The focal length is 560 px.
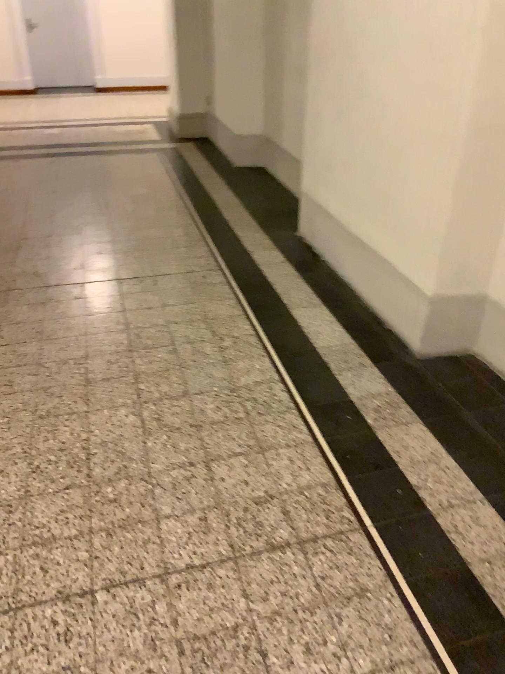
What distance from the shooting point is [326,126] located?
332 cm

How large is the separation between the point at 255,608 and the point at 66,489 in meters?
0.75

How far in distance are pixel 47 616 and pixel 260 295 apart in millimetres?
1957

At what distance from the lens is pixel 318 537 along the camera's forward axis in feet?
5.58

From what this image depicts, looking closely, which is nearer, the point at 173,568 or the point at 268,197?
the point at 173,568

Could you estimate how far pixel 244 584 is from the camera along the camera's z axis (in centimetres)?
156

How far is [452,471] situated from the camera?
1.94m

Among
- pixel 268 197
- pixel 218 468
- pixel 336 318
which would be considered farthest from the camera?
pixel 268 197

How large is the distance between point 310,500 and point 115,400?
90cm

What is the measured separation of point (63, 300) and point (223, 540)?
1.79 m

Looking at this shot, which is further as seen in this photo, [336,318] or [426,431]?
[336,318]

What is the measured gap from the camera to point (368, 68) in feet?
9.06

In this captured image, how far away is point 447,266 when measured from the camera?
2369mm

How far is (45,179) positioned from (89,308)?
2.53m

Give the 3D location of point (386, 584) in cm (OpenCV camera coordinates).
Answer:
(38, 71, 156)

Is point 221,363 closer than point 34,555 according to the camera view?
No

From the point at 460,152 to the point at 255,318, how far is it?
4.02 ft

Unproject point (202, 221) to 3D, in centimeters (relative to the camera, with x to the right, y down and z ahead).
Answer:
(-36, -79, 407)

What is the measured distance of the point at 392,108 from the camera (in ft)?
8.50

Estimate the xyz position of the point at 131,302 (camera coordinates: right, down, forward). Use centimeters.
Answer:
(-64, -14, 299)

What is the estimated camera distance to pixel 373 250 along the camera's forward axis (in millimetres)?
2939

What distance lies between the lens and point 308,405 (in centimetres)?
225

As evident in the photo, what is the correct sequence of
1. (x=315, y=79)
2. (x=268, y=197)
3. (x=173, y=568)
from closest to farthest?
1. (x=173, y=568)
2. (x=315, y=79)
3. (x=268, y=197)
